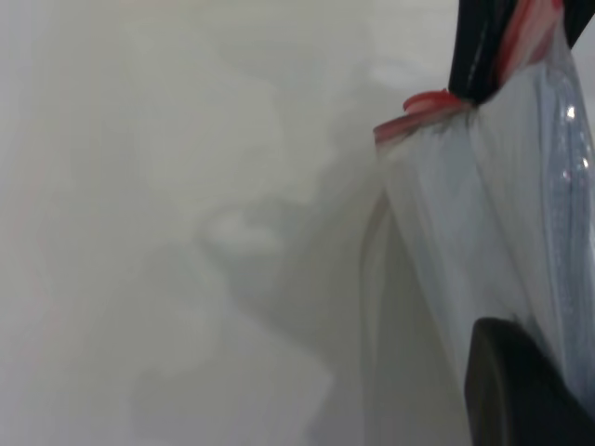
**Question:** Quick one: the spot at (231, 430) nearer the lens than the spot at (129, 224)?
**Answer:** yes

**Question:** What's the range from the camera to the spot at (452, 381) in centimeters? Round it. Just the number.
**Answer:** 28

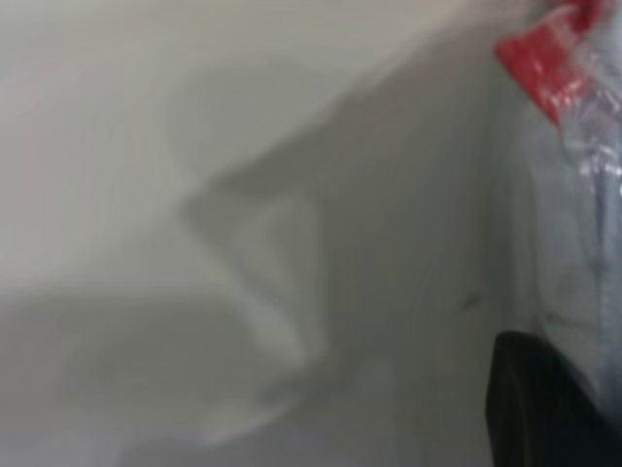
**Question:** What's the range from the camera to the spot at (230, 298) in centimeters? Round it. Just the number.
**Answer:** 14

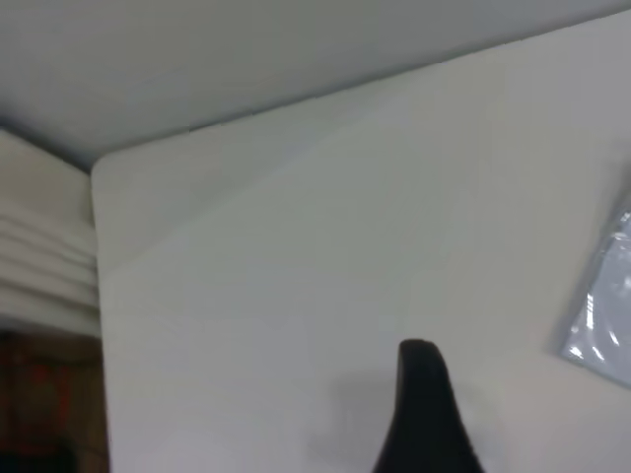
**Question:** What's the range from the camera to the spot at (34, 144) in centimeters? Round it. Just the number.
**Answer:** 73

